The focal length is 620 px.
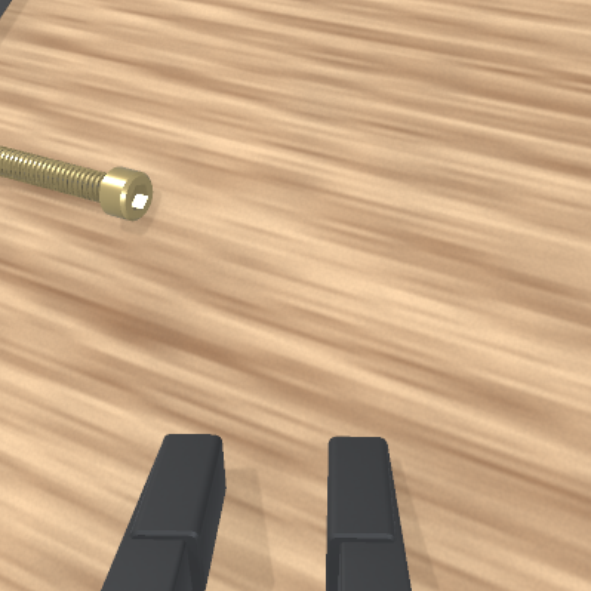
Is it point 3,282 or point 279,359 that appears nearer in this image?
point 279,359

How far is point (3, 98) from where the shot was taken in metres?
0.184

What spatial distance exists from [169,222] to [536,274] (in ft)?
0.291

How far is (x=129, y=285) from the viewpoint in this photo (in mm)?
155

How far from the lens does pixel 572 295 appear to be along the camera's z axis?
0.419 ft

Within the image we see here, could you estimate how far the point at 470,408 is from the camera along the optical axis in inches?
4.97

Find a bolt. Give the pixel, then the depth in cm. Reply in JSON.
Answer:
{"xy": [67, 178], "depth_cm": 15.7}

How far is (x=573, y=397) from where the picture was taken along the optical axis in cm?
12.2

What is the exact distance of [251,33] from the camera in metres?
0.170

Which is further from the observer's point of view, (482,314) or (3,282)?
(3,282)

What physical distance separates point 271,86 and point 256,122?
0.011 metres

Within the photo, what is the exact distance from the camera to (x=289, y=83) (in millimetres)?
162

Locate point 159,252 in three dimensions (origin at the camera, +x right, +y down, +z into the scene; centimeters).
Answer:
(-3.3, -1.1, 15.6)

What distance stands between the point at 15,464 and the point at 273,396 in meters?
0.061

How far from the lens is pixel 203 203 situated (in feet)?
0.515

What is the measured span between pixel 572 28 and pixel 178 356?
0.407ft

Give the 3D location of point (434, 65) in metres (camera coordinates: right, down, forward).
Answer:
(0.035, -0.058, 0.153)
